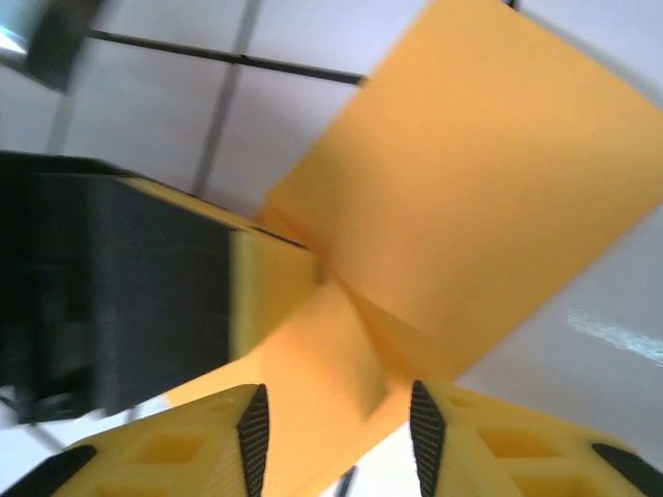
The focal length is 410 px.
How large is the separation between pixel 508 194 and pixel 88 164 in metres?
0.12

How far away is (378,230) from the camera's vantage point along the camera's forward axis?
0.14 meters

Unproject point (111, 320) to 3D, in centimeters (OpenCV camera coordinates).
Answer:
(-5.1, 1.6, 9.5)

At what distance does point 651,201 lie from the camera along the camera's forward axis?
11.2 centimetres

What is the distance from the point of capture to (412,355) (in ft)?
0.44

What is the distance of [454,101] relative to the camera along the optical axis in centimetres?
13.4

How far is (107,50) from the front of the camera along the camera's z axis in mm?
200

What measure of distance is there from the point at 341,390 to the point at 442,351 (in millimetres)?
39

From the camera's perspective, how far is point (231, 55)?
0.558 ft

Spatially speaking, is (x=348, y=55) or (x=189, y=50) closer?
(x=348, y=55)

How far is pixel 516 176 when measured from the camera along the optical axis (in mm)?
126

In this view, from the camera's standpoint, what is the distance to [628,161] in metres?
0.12

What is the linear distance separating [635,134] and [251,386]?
123 mm

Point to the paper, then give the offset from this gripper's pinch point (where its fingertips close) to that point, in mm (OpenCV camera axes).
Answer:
[487, 176], offset (47, -59, 36)

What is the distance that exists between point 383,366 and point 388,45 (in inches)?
4.41

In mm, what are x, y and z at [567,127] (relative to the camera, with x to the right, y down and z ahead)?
(70, -37, 121)

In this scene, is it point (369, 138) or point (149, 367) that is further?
point (369, 138)

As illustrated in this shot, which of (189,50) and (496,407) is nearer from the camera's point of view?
(496,407)
